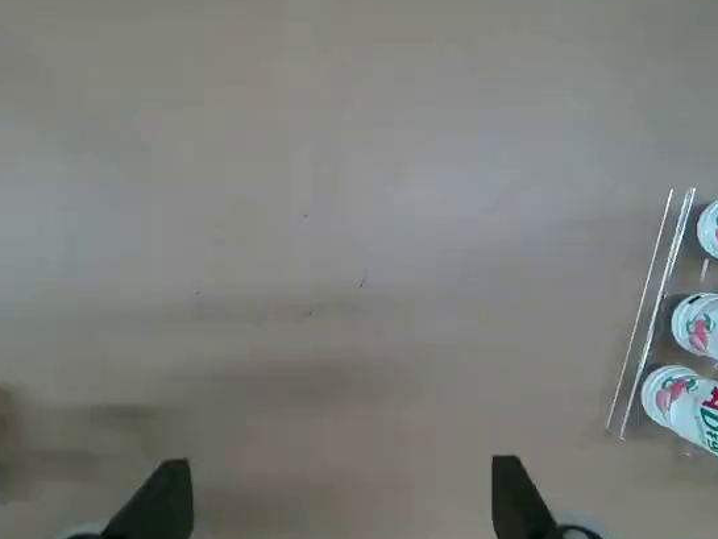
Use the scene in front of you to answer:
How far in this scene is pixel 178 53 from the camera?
58.4 centimetres

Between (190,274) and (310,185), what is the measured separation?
0.174m

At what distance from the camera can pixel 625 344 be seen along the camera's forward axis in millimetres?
573

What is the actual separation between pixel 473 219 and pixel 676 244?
0.759 ft

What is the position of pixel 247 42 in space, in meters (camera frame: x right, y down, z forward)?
(-0.125, -0.254, 0.579)

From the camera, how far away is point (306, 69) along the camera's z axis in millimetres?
577

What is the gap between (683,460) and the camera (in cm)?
57.6

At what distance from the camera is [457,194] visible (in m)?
0.575

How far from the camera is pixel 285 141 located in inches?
22.93

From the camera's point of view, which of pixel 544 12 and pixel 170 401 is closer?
pixel 544 12

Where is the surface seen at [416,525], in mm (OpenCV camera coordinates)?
(69, 306, 599)

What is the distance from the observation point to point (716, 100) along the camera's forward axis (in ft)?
1.810

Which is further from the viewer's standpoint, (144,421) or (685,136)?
(144,421)

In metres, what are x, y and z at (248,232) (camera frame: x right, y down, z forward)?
(-0.126, -0.042, 0.591)

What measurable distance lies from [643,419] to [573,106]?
0.369 m

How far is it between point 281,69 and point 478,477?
523mm

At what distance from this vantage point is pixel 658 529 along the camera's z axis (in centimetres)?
58.2

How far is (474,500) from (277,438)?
246 mm

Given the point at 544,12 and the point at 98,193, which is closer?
the point at 544,12

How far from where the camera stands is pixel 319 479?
603 mm

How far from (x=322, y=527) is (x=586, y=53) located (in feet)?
2.058
